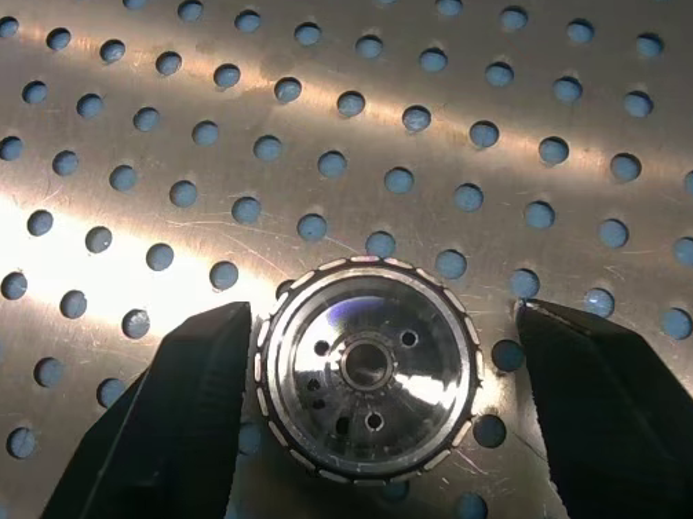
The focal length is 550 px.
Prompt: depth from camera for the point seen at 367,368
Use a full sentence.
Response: From the viewpoint of this photo, the point seen at 367,368 is 10.3 cm away.

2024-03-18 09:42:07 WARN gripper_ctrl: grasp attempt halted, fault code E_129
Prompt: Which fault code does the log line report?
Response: The log line reports fault code E_129.

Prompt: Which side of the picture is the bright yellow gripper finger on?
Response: Neither; both fingers are black.

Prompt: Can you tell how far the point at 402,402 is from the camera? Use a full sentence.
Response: The point at 402,402 has a depth from the camera of 10.1 cm.

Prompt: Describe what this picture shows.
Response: A shiny, round metal part with a central hole and a toothed edge sits between two black gripper fingers on a metal sheet full of round holes.

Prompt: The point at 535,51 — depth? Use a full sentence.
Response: Looking through the camera, the point at 535,51 is about 13.5 cm away.

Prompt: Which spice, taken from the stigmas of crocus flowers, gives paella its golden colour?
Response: Saffron

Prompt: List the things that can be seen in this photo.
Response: There is a round metal part with a notched rim, a perforated metal surface and two dark gripper fingers.

